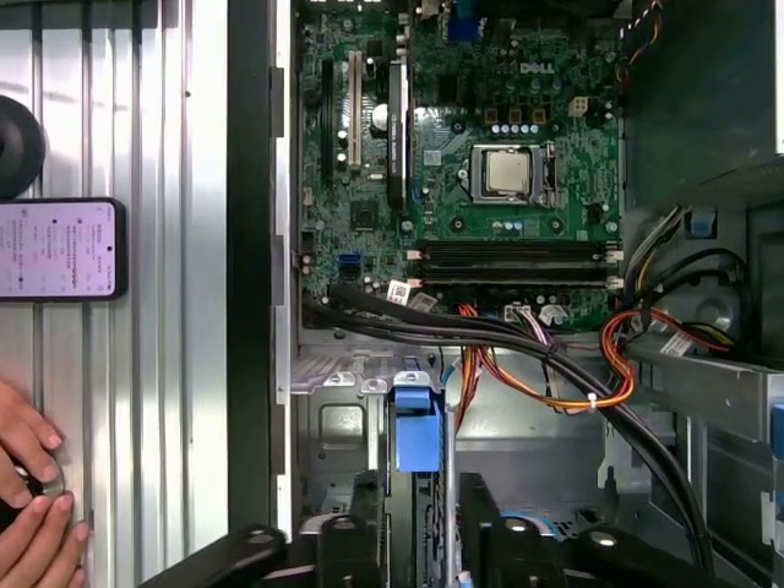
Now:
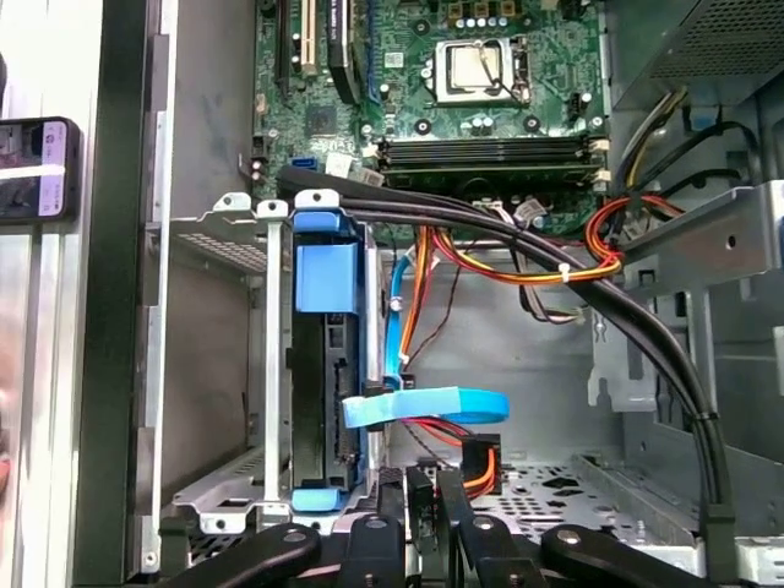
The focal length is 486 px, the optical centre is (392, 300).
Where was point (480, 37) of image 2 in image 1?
[513, 140]
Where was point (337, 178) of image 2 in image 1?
[398, 305]
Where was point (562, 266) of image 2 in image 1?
[591, 395]
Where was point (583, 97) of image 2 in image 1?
[603, 207]
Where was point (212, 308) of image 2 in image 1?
hidden
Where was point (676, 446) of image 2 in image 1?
[666, 525]
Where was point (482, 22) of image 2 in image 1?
[515, 128]
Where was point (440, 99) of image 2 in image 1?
[475, 201]
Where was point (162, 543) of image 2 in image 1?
out of view
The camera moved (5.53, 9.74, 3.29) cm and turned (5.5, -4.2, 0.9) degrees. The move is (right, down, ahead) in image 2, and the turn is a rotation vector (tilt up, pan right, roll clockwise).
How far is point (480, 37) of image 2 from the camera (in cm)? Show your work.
In image 1: (513, 140)
Lens distortion: small
Without the rotation = (513, 140) rotated by (-5.5, 4.2, -0.9) degrees = (546, 185)
Disparity in y = 185 - 37 = 148 px
Pixels from centre = 185 - 300 = -115 px
Depth = (focal length * move down - pixels from centre * move ahead) / disparity = (486 * 9.74 - (-115) * 3.29) / 148 = (4733.64 - (-378.35)) / 148 = 5111.99 / 148 = 34.5 cm
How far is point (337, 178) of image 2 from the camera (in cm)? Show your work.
In image 1: (398, 305)
Lens distortion: small
Without the rotation = (398, 305) rotated by (-5.5, 4.2, -0.9) degrees = (434, 352)
Disparity in y = 352 - 178 = 174 px
Pixels from centre = 352 - 300 = 52 px
Depth = (focal length * move down - pixels from centre * move ahead) / disparity = (486 * 9.74 - 52 * 3.29) / 174 = (4733.64 - 171.08) / 174 = 4562.56 / 174 = 26.2 cm
